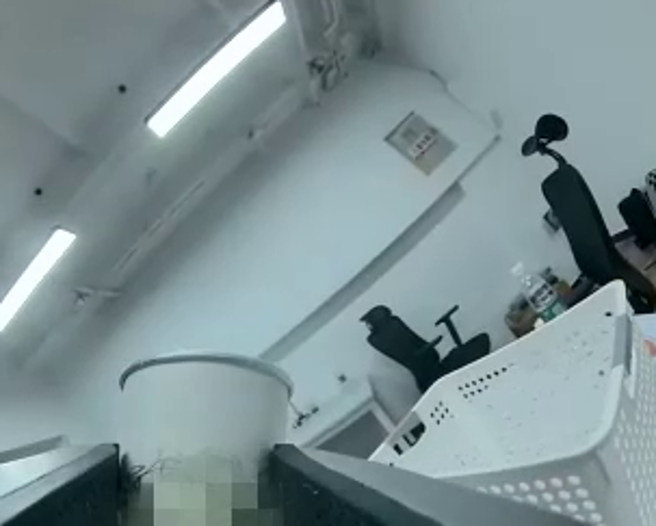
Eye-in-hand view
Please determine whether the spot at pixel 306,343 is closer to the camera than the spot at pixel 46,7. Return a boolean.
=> False
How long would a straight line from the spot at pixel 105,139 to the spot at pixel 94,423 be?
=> Somewhere around 10.3 feet.
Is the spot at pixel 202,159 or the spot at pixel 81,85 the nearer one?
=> It looks like the spot at pixel 81,85 is nearer.
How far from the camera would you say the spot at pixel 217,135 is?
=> Roughly 9.7 feet from the viewpoint.
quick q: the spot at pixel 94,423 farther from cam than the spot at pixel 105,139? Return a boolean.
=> True
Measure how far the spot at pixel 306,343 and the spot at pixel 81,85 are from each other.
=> They're about 9.3 feet apart.
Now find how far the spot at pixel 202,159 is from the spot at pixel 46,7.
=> It's about 6.1 feet.
